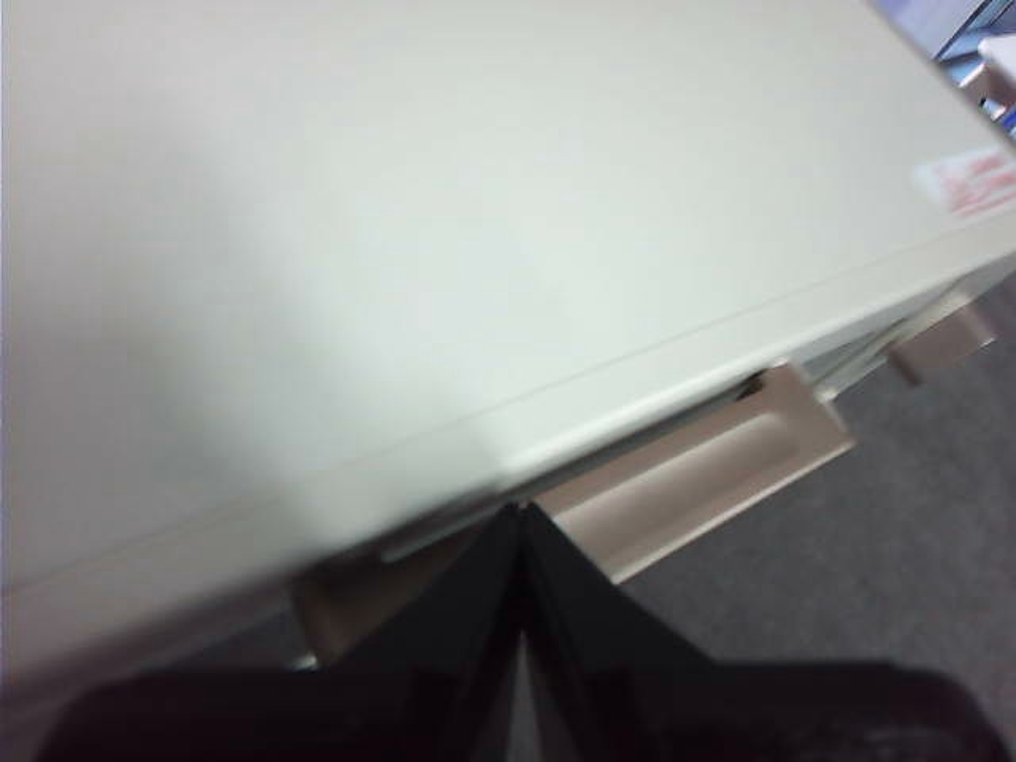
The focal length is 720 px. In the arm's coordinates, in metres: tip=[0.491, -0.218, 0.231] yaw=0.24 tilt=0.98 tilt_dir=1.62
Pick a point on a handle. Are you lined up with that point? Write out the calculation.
Handle: at (699, 478)
Spot straight below the gripper: (513, 571)
Offset right in the image ~ 0.047 m
Offset up in the image ~ 0.031 m
Image right, in the arm's axes = (cos(yaw), sin(yaw)) = (cos(0.24), sin(0.24)) = (0.971, 0.238)
Image up, in the arm's axes = (-sin(yaw), cos(yaw)) = (-0.238, 0.971)
Move = offset right * image right + offset up * image up = 0.047 * (0.971, 0.238) + 0.031 * (-0.238, 0.971) = (0.038, 0.041) m
New position = tip + move = (0.491, -0.218) + (0.038, 0.041) = (0.529, -0.177) m
Length of the move = sqrt(0.038**2 + 0.041**2) = 0.056 m
Lined up (within 0.02 m)? 0.056 >= 0.02, so no
